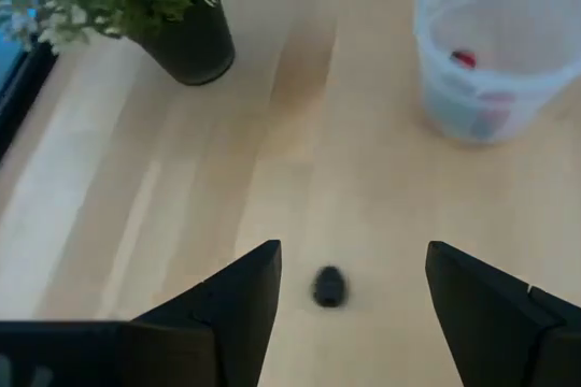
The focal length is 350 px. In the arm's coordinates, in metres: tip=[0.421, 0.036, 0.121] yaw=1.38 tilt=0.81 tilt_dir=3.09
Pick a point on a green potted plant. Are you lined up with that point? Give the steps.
Green potted plant: pixel (65, 27)
Spot straight below the gripper: (371, 312)
Error right in the picture: about -0.154 m
Error up in the picture: about 0.136 m
Picture right, in the arm's axes = (cos(yaw), sin(yaw)) = (cos(1.38), sin(1.38)) = (0.190, 0.982)
Picture up, in the arm's axes = (-sin(yaw), cos(yaw)) = (-0.982, 0.190)
Move = error right * picture right + error up * picture up = -0.154 * (0.190, 0.982) + 0.136 * (-0.982, 0.190) = (-0.163, -0.125) m
Target = tip + move = (0.421, 0.036) + (-0.163, -0.125) = (0.258, -0.089) m
Distance to move = sqrt((-0.163)^2 + (-0.125)^2) = 0.205 m
Lined up (within 0.02 m)? 0.205 >= 0.02, so no
